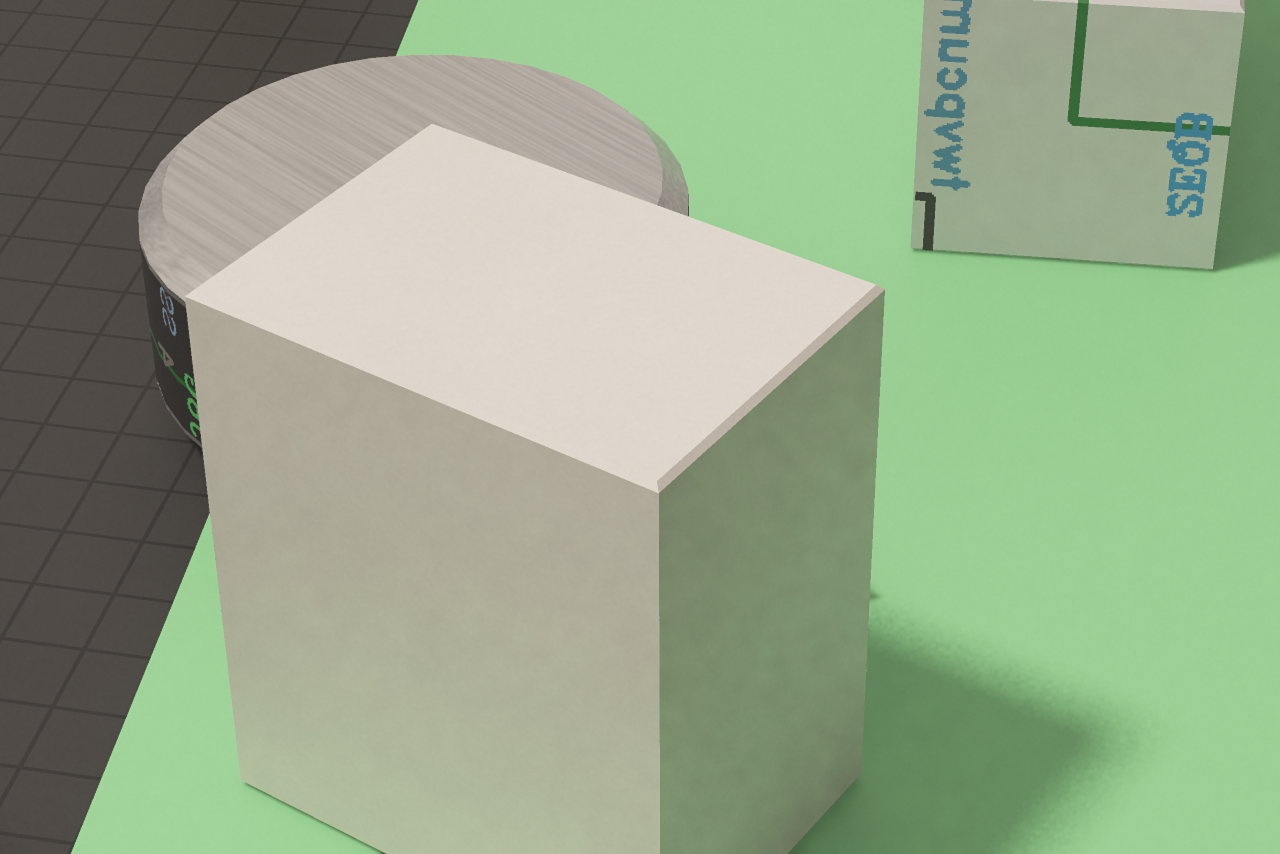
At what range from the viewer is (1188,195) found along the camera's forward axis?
0.502 meters

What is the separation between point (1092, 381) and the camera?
485 mm

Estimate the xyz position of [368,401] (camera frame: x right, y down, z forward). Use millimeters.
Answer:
(-32, -3, 354)

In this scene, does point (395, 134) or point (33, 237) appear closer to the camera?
point (395, 134)

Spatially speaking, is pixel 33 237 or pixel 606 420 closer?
pixel 606 420

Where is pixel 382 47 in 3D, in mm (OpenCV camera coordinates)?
(-49, -72, 578)

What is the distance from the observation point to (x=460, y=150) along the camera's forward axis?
0.389 meters

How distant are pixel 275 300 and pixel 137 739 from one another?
0.085 metres

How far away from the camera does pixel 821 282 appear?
364 mm

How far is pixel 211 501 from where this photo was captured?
0.382 meters

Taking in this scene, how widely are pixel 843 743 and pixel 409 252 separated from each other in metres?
0.089

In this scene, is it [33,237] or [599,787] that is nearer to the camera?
[599,787]

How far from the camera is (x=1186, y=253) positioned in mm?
508

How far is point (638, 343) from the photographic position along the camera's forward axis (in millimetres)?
354

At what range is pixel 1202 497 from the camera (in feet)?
1.512

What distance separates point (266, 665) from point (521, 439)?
0.227 ft

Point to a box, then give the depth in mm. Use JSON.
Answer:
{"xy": [539, 514], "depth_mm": 346}
